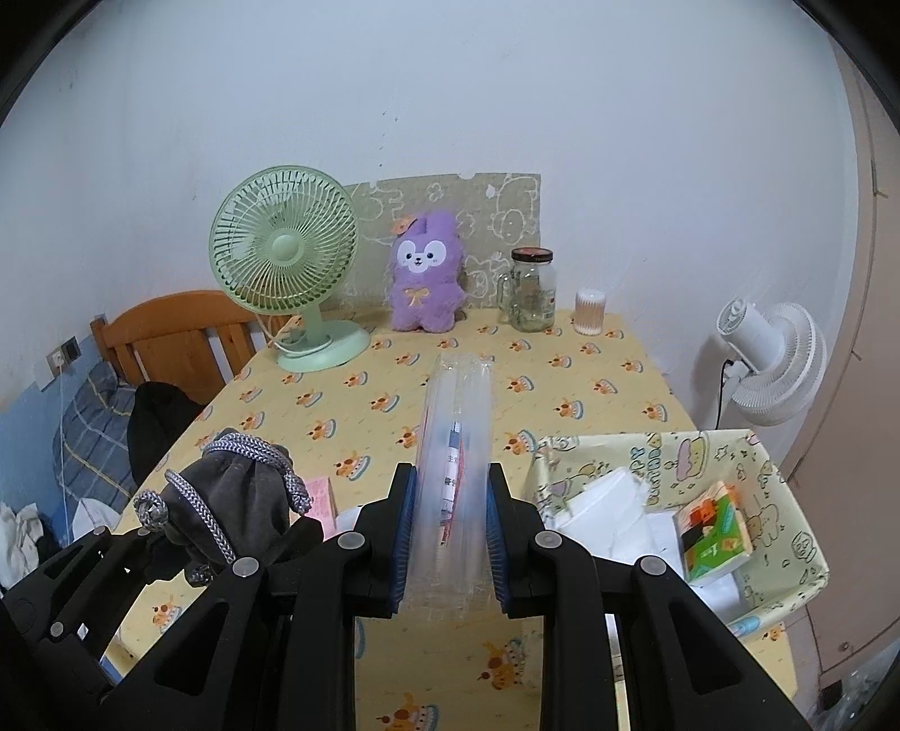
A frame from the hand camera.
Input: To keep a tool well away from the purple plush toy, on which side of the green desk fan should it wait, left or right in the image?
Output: left
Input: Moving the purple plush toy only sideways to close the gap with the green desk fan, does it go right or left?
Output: left
